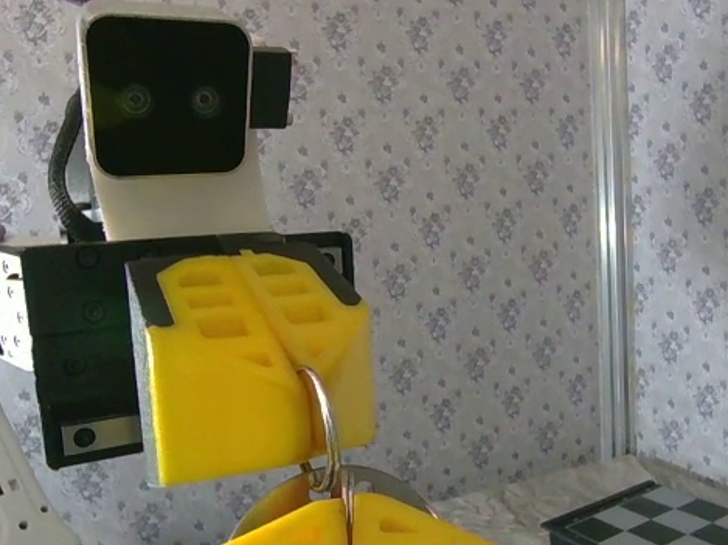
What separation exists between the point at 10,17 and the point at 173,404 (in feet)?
2.27

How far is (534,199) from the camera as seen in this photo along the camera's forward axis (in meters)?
0.89

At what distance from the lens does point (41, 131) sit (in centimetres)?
65.3

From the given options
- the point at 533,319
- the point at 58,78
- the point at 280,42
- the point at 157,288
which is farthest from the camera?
the point at 533,319

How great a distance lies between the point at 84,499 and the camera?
67.6 cm

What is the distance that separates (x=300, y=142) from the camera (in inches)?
29.94

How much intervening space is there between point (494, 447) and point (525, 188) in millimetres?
380

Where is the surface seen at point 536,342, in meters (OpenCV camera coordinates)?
(0.255, 0.104, 0.905)

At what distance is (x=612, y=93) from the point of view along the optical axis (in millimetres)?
908

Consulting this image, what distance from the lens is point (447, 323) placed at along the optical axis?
0.85 meters

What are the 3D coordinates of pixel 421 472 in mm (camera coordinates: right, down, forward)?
(80, 281, 841)

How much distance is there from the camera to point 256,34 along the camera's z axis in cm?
73.7

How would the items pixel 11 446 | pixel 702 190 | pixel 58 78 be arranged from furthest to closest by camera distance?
pixel 702 190 → pixel 58 78 → pixel 11 446

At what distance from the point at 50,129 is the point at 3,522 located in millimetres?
436

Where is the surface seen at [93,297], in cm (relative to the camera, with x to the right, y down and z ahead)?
(-7.3, 0.7, 16.2)

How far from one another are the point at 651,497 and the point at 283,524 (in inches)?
27.94

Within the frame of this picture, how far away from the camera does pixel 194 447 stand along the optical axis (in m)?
0.11

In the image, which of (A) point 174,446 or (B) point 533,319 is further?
(B) point 533,319

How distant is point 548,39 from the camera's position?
89.0cm

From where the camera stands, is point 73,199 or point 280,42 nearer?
point 73,199

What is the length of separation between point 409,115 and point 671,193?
38.0 centimetres

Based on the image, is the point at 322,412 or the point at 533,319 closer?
the point at 322,412

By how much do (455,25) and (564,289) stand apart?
16.07 inches
